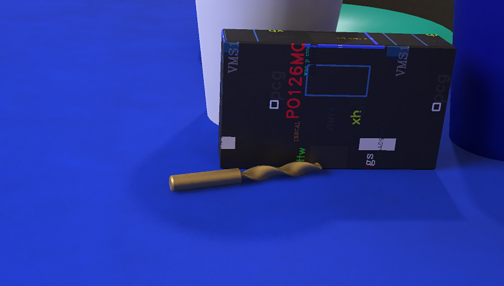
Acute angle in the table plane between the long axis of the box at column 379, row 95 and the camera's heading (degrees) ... 84°
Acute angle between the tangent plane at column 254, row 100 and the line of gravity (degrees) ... 0°
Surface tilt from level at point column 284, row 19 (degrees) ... 83°
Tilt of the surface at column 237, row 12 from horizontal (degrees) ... 83°
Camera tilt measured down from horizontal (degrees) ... 23°
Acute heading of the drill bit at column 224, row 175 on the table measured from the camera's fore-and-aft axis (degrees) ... 69°
